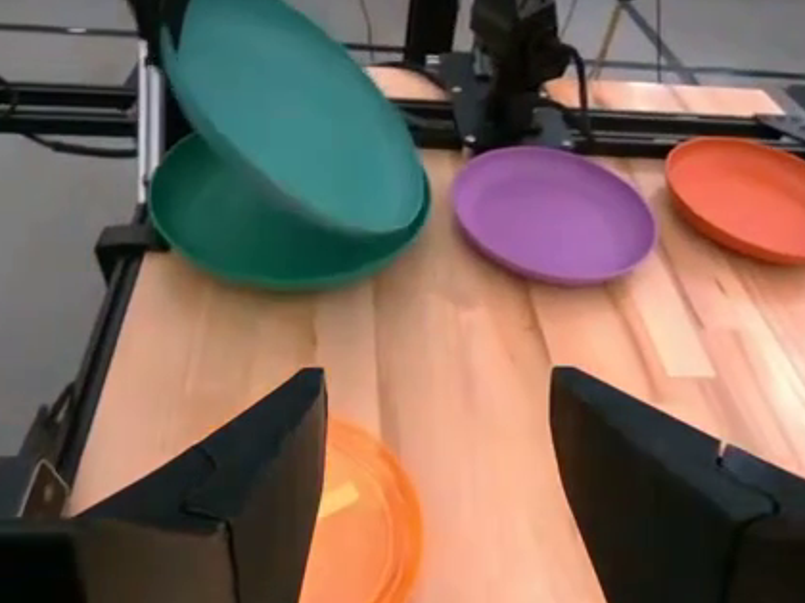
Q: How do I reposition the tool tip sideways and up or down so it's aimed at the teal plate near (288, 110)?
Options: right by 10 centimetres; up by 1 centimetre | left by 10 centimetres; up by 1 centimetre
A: left by 10 centimetres; up by 1 centimetre
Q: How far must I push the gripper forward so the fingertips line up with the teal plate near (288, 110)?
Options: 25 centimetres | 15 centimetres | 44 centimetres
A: 44 centimetres
